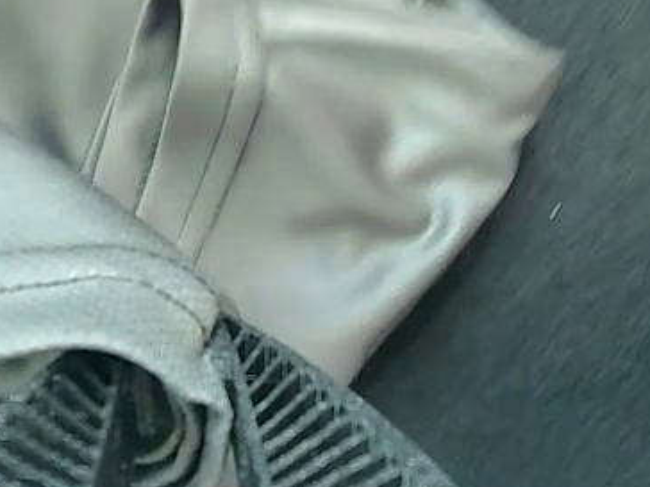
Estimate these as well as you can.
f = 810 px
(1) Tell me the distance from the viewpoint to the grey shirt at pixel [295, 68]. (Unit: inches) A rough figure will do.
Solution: about 6 inches
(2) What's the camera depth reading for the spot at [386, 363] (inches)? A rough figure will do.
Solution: about 8 inches
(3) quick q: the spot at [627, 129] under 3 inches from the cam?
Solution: no
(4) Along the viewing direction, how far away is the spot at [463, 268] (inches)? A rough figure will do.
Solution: about 8 inches
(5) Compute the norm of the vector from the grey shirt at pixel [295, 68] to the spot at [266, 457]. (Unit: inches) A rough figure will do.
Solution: about 4 inches
